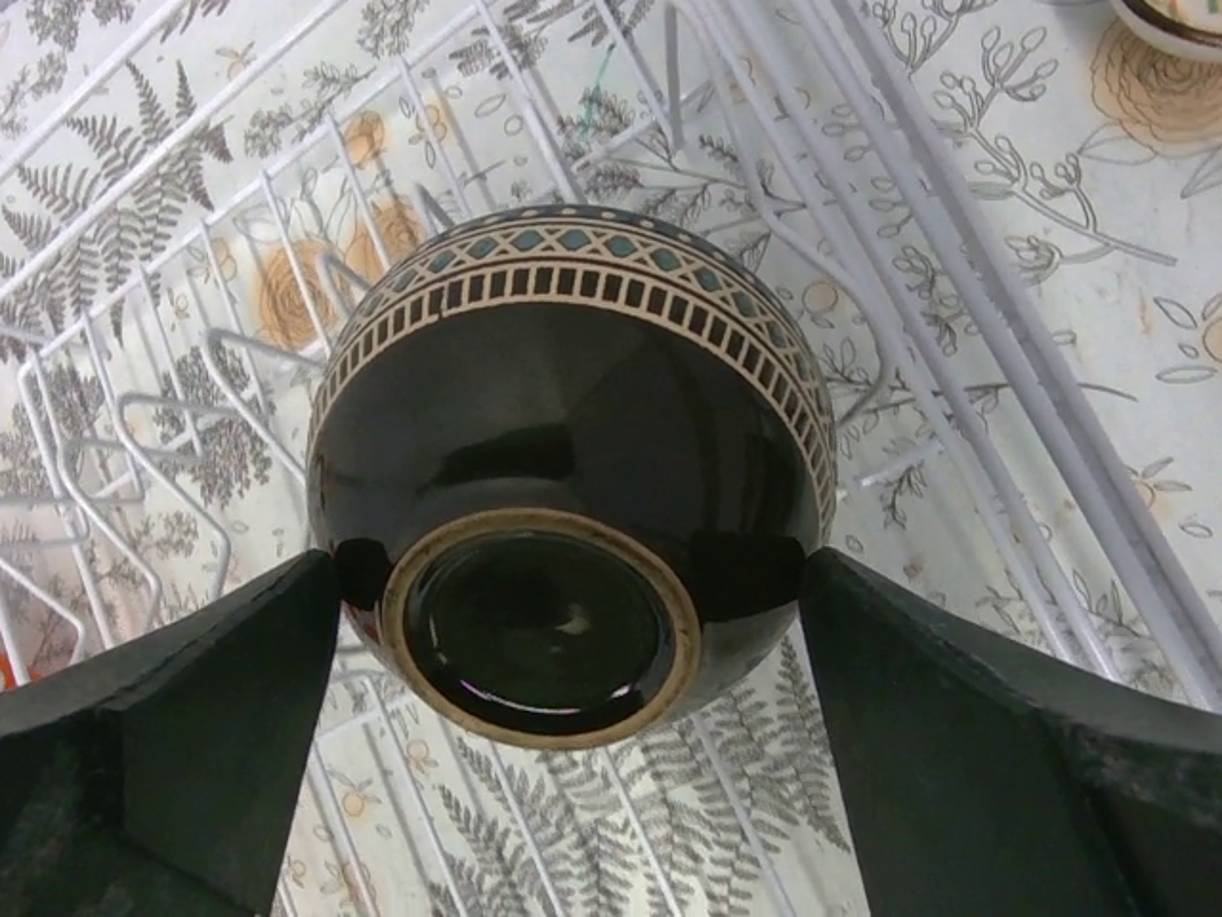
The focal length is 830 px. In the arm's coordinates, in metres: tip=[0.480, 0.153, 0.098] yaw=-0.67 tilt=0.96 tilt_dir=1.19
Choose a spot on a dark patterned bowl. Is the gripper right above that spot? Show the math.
Dark patterned bowl: pixel (575, 447)
Where the gripper would land: (570, 569)
Error right in the image ≈ 0.012 m
Error up in the image ≈ 0.021 m
Image right, in the arm's axes = (cos(yaw), sin(yaw)) = (cos(-0.67), sin(-0.67)) = (0.784, -0.621)
Image up, in the arm's axes = (-sin(yaw), cos(yaw)) = (0.621, 0.784)
Move = error right × image right + error up × image up = 0.012 × (0.784, -0.621) + 0.021 × (0.621, 0.784) = (0.022, 0.009) m
New position = tip + move = (0.480, 0.153) + (0.022, 0.009) = (0.502, 0.162) m
Distance to move = √(0.022² + 0.009²) = 0.024 m
Lined up (within 0.02 m)? 0.024 ≥ 0.02, so no
